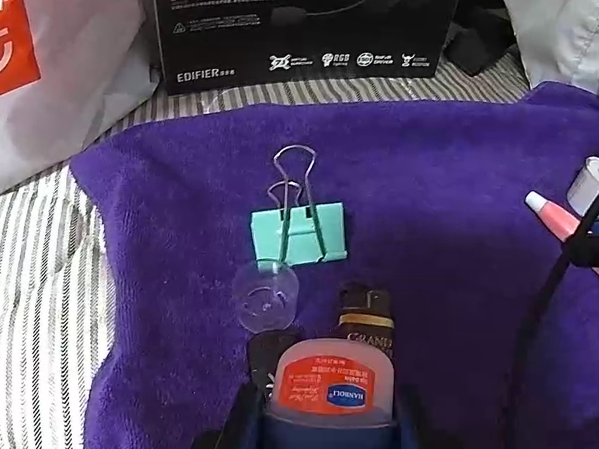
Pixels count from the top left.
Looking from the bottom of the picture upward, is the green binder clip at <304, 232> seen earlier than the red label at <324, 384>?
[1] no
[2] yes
1
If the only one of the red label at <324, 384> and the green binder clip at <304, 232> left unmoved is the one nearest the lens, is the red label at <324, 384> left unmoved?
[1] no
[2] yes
2
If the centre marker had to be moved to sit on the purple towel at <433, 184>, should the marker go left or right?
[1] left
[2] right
2
